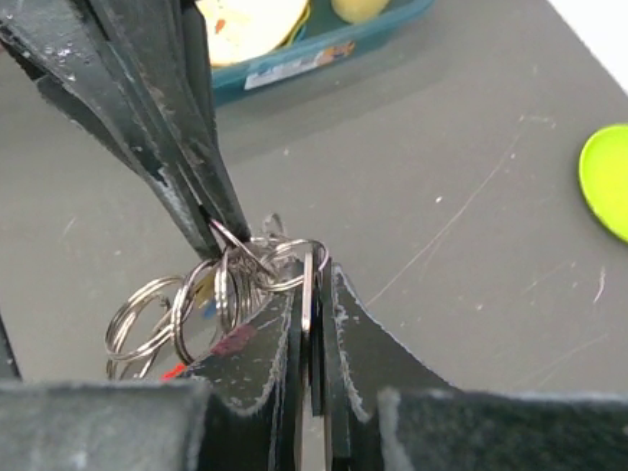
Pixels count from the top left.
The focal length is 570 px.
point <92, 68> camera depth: 0.112m
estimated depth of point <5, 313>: 0.472m
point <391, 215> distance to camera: 0.554m
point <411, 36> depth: 0.649m
